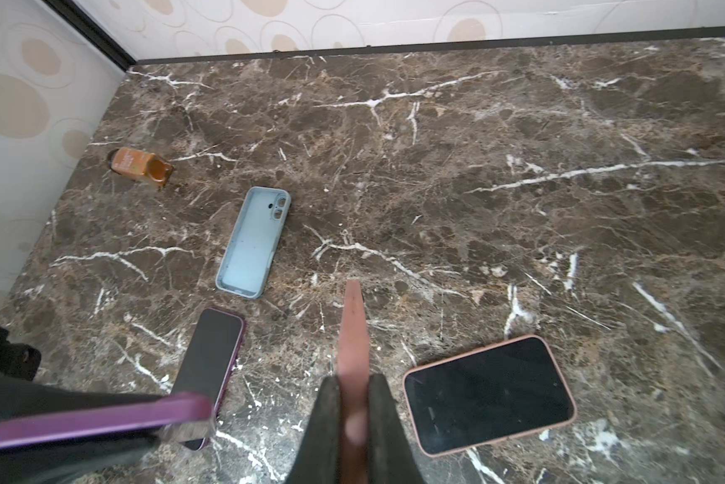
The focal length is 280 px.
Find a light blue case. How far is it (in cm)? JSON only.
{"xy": [243, 272], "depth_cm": 39.7}
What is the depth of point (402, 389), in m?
0.305
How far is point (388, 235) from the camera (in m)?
0.363
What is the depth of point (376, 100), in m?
0.438
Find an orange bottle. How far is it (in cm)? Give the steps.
Location: (140, 165)
Edge pixels: (108, 155), (170, 174)
Span in pixels = √((170 − 108)² + (174 − 155)²) = 65 px
True span ≈ 10.9 cm
Distance = focal length × true span ÷ span in pixels = 280 × 10.9 ÷ 65 = 47.0 cm
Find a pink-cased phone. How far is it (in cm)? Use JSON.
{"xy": [563, 423], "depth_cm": 25.5}
